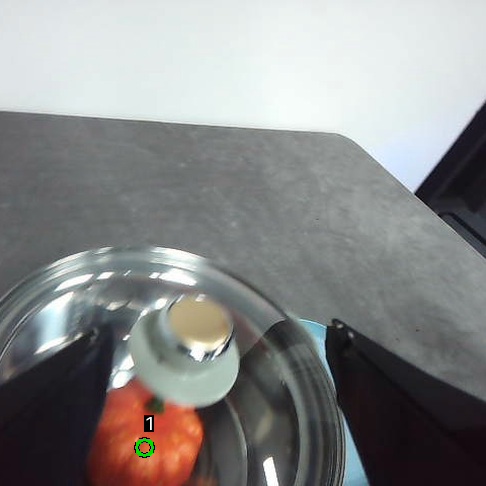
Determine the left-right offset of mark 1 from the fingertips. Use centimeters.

Left: 5.0 centimeters.

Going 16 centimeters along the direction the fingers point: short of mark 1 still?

No.

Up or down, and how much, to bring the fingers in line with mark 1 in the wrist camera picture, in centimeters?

Down: 15.3 centimeters.

